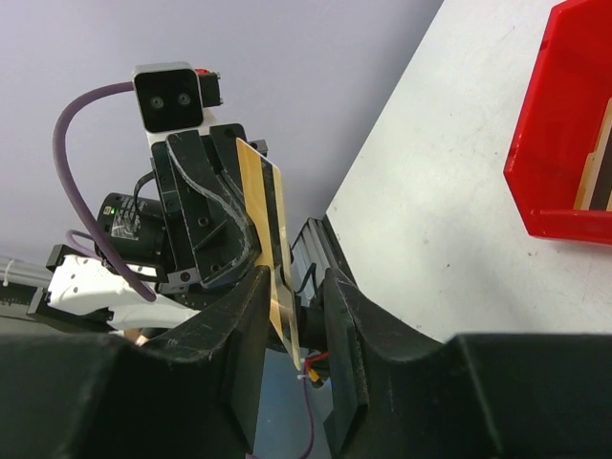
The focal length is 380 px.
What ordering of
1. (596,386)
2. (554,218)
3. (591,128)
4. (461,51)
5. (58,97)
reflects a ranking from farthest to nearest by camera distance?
(58,97) → (461,51) → (591,128) → (554,218) → (596,386)

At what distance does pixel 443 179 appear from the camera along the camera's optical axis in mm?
475

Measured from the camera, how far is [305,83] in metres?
0.673

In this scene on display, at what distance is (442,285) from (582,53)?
9.87 inches

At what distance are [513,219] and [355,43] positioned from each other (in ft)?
1.435

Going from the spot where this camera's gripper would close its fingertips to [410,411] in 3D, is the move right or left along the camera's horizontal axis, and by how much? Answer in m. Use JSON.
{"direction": "right", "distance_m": 0.016}

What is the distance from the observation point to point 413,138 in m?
0.559

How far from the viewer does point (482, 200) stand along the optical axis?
407 millimetres

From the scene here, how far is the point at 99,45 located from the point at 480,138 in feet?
1.858

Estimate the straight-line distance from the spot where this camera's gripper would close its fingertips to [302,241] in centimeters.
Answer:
67.5

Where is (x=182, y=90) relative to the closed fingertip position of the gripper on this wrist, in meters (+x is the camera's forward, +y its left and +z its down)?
(0.107, 0.080, -0.113)

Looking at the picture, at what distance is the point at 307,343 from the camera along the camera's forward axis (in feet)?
1.818

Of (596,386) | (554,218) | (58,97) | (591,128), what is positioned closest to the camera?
(596,386)

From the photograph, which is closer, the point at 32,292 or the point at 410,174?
the point at 410,174

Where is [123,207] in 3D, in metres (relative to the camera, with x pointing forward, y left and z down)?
(0.303, 0.146, -0.017)

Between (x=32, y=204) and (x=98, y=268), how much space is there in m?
0.385

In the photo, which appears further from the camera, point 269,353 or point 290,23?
point 269,353

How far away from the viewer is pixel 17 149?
635mm

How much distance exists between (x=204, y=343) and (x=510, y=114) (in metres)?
0.436

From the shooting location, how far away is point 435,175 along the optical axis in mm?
490

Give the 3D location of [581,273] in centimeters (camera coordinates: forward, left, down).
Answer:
(29.5, -22.0, 3.6)

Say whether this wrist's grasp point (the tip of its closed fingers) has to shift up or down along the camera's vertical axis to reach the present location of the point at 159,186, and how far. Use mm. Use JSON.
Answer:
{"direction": "up", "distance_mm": 45}

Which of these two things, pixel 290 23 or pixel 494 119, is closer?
pixel 494 119

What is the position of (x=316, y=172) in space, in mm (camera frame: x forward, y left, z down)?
(773, -25, -114)

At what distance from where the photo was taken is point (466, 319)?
1.259 ft

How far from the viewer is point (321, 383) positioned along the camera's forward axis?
0.596 meters

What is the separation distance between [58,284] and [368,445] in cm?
47.2
